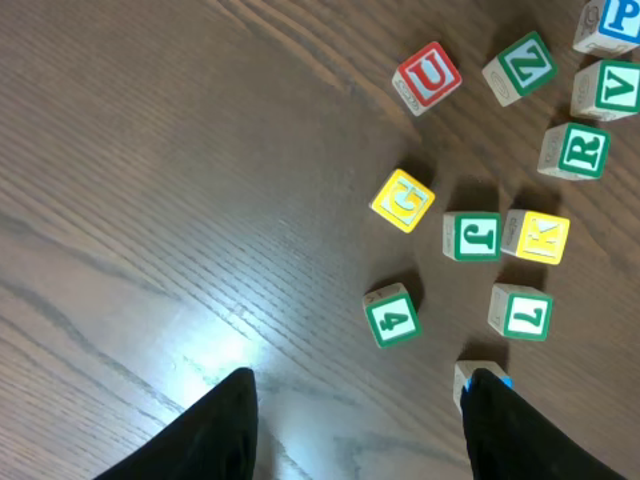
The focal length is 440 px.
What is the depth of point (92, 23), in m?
0.28
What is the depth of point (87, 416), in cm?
30.6
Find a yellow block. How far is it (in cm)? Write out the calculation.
Position in the image: (403, 200)
Edge pixels: (382, 186), (423, 215)
Apparent size = √((423 - 382)² + (215 - 186)²) = 50 px
Actual size ≈ 3.1 cm
Depth = focal length · actual size / apparent size = 440 · 3.1 / 50 = 27.3 cm
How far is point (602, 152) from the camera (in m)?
0.27
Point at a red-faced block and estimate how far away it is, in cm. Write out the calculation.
Position in the image: (427, 79)
Edge pixels: (410, 57), (440, 99)
Apparent size = √((440 - 410)² + (99 - 57)²) = 52 px
Actual size ≈ 3.1 cm
Depth = focal length · actual size / apparent size = 440 · 3.1 / 52 = 26.2 cm
